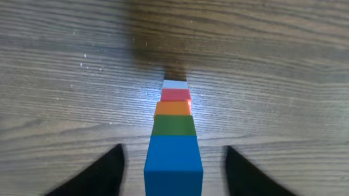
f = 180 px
Looking down the gripper's axis, the fingertips are behind the pale cube seen at 174,85 by 0.09 meters.
